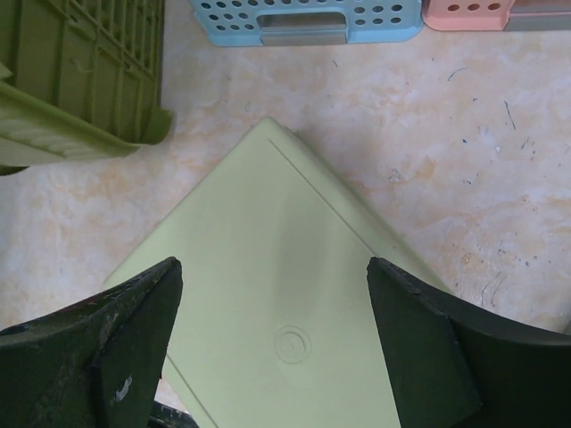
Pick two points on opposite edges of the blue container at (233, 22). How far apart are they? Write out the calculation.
Physical span ≈ 19.7 cm
Opposite edges: (201, 23), (421, 23)
Span in the image = 421 - 201 = 220 px
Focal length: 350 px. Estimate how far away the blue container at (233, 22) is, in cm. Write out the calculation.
Depth = focal length * physical span / span in the image = 350 * 19.7 / 220 = 31.3 cm
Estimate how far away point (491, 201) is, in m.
0.280
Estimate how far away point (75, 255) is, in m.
0.390
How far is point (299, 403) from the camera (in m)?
0.232
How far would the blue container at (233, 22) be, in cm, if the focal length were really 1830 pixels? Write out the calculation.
Depth = focal length * physical span / span in the image = 1830 * 19.7 / 220 = 163.9 cm
